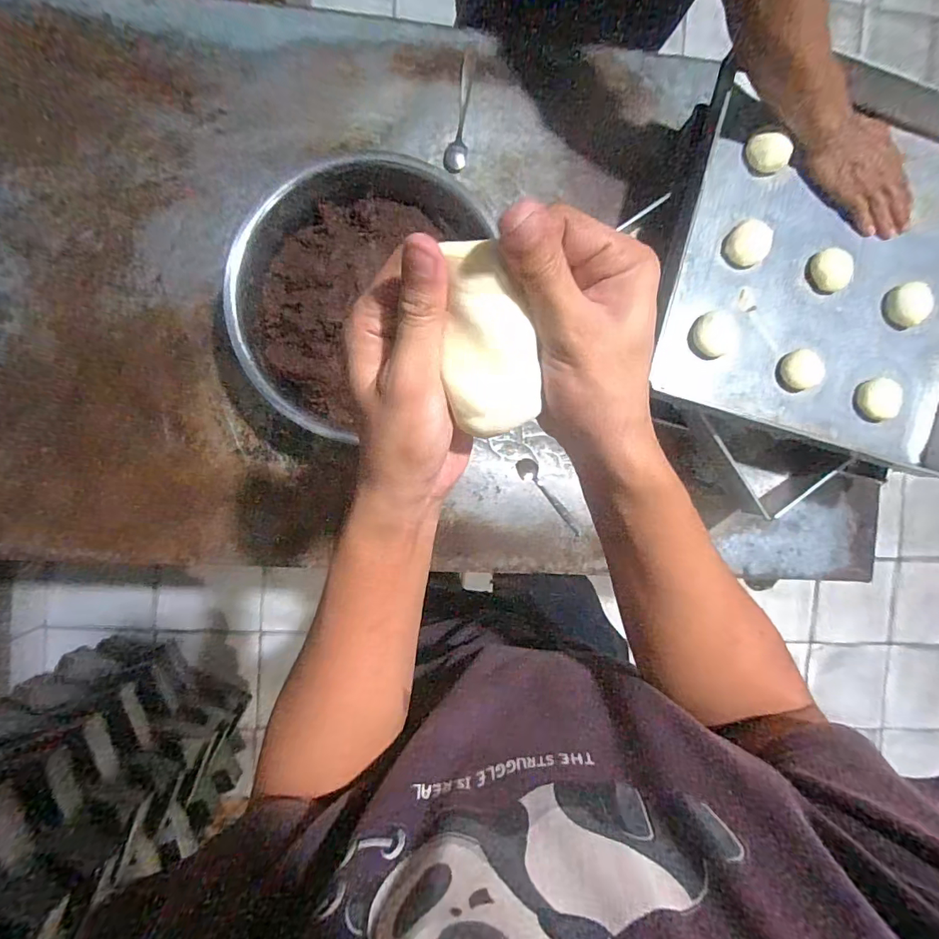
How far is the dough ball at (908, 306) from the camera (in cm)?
63.1
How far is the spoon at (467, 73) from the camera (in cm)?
70.1
